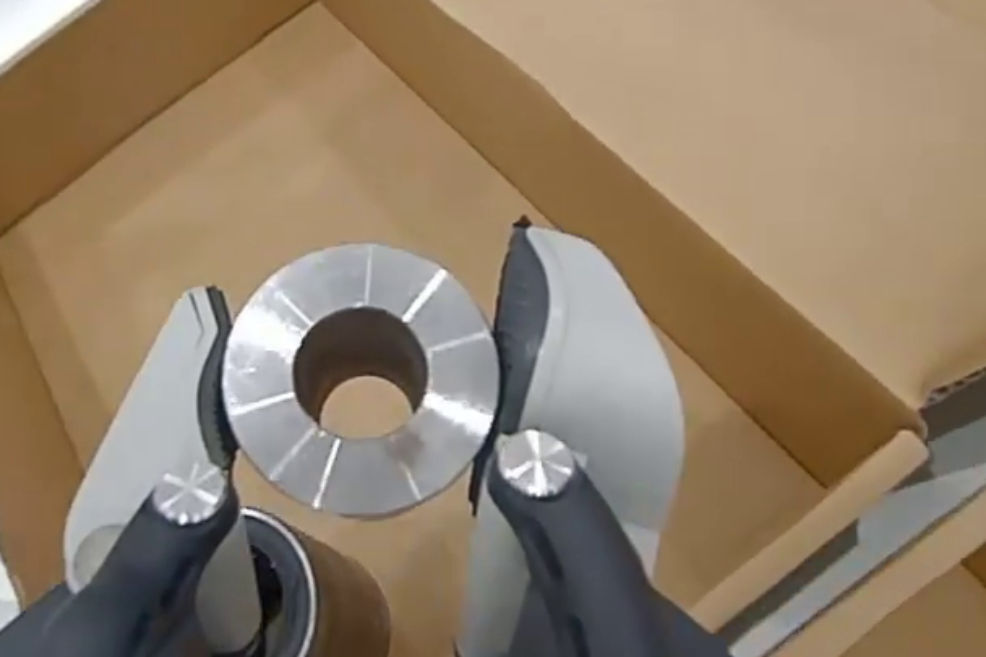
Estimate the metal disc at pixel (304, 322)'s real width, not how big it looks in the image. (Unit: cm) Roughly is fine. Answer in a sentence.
Side to side, the width of the metal disc at pixel (304, 322) is about 4 centimetres.
